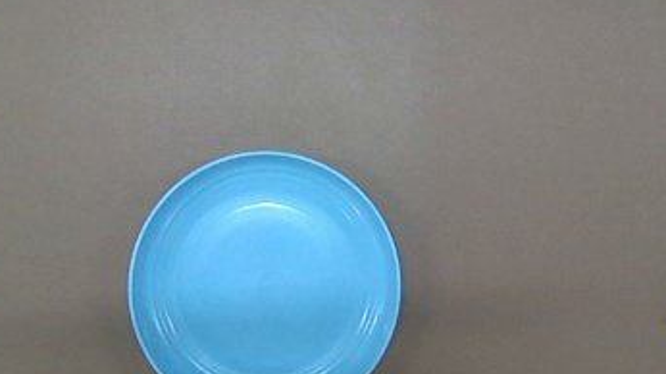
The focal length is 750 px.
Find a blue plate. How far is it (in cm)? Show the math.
Position in the image: (266, 274)
Endpoints: (129, 288), (399, 288)
Size in the image = 399 − 129 = 270 px
Actual size ≈ 19.7 cm
Depth = focal length × actual size ÷ size in the image = 750 × 19.7 ÷ 270 = 54.7 cm
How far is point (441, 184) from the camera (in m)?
0.572
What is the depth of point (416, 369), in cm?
56.7
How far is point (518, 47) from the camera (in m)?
0.577
